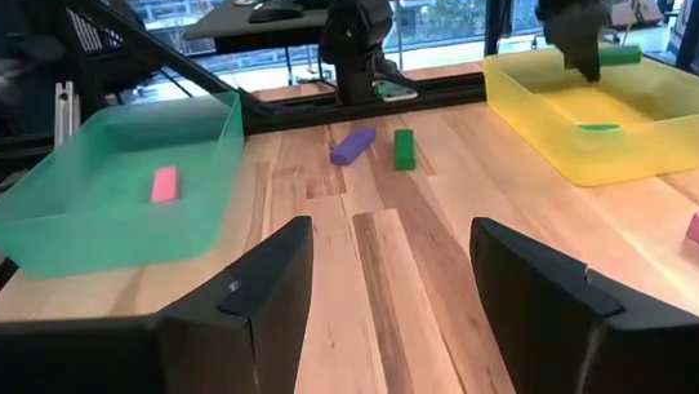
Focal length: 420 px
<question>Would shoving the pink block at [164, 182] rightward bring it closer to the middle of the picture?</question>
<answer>yes</answer>
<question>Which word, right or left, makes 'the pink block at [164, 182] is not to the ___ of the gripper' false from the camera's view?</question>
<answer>left</answer>
